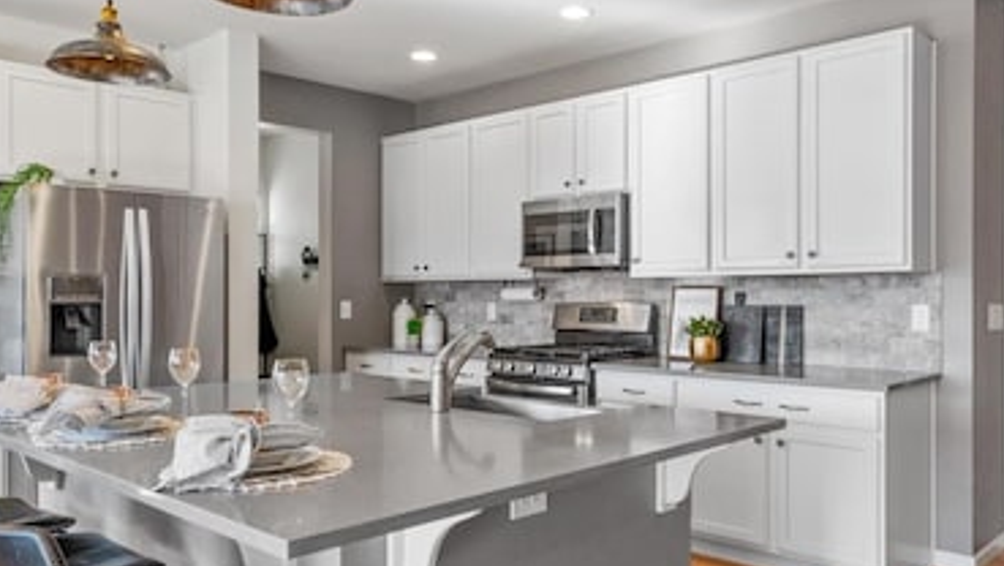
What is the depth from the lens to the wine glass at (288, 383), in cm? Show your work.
Opposite edges: (293, 356), (293, 410)
Physical size across the line of sight: about 13.7 cm
Size in pixels = 410 - 356 = 54 px
Focal length: about 910 px
Depth = focal length * physical size / size in pixels = 910 * 13.7 / 54 = 230.9 cm
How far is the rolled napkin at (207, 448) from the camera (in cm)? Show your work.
Opposite edges: (154, 488), (258, 425)
Physical size across the line of sight: about 22.0 cm
Size in pixels = sqrt((258 - 154)^2 + (488 - 425)^2) = 122 px
Depth = focal length * physical size / size in pixels = 910 * 22.0 / 122 = 164.1 cm
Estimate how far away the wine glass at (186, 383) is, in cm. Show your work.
Opposite edges: (182, 346), (191, 411)
Physical size across the line of sight: about 18.1 cm
Size in pixels = sqrt((191 - 182)^2 + (411 - 346)^2) = 66 px
Depth = focal length * physical size / size in pixels = 910 * 18.1 / 66 = 249.6 cm
